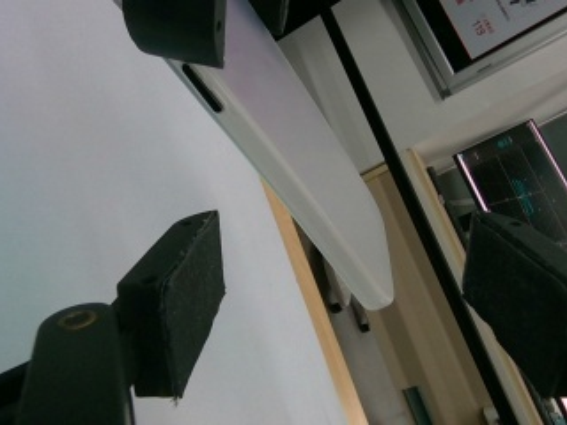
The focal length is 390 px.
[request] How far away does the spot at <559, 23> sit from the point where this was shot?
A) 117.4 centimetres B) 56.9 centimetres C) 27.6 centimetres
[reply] A) 117.4 centimetres
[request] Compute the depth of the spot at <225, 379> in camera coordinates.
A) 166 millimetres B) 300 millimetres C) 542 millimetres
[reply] B) 300 millimetres
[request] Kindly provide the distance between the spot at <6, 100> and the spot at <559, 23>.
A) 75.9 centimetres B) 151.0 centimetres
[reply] B) 151.0 centimetres
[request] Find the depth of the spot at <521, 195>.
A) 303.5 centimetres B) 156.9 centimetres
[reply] B) 156.9 centimetres
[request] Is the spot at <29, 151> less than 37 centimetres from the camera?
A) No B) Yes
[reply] B) Yes
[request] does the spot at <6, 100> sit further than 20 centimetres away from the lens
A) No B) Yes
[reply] B) Yes
